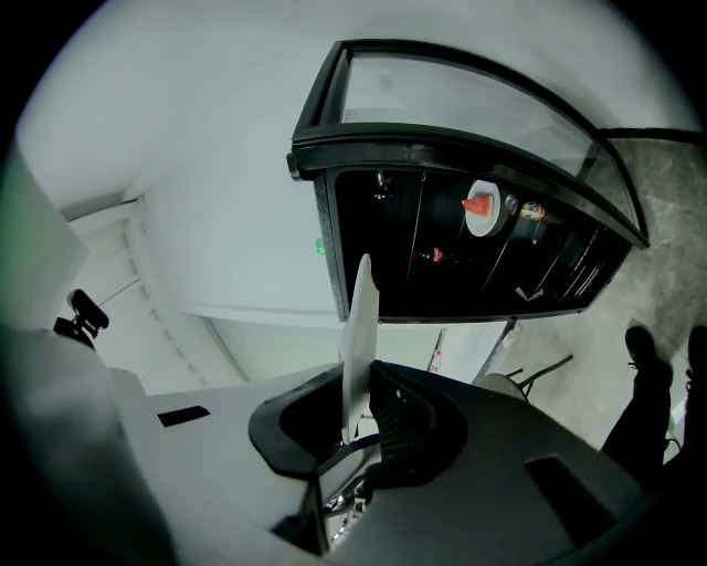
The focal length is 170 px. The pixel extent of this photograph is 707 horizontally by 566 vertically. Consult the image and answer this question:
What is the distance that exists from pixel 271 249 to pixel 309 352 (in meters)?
0.91

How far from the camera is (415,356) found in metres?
1.23

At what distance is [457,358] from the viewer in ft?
3.34

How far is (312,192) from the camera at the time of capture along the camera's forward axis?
60.4 cm

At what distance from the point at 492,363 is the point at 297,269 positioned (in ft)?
4.95

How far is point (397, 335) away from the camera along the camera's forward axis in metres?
1.12

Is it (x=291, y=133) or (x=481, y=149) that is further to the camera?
(x=291, y=133)

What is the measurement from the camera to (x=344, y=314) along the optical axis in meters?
0.40

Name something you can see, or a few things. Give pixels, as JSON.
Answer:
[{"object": "plate", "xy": [358, 333]}]

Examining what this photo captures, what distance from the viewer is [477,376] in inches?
43.33

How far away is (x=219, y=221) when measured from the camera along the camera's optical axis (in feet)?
2.20

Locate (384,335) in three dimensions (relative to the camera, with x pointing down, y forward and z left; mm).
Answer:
(368, 1122, -173)

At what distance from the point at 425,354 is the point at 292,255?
3.884 ft

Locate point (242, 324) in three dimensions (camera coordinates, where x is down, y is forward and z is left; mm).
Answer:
(352, 1210, 979)

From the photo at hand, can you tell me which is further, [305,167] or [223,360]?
[223,360]

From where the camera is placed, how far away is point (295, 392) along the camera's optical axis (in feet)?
0.22

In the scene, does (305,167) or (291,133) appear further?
(291,133)

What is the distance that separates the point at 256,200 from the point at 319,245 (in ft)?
1.28
